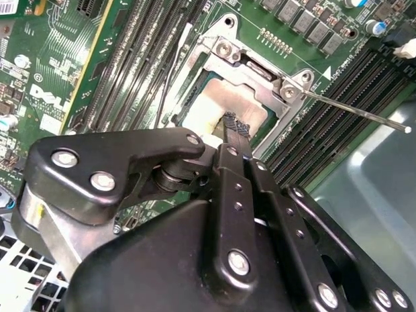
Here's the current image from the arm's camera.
measured depth of the spot at (x=190, y=45) ... 15.0 centimeters
range to the thin locking lever at (x=357, y=111) ... 11.6 centimeters
the spot at (x=173, y=118) or the spot at (x=390, y=244) farther away ... The spot at (x=173, y=118)
the spot at (x=152, y=132) vs the spot at (x=338, y=22) nearer ... The spot at (x=152, y=132)
the spot at (x=209, y=115) depth value ... 16.4 centimeters
the spot at (x=326, y=17) z distance from camera ... 14.1 centimeters
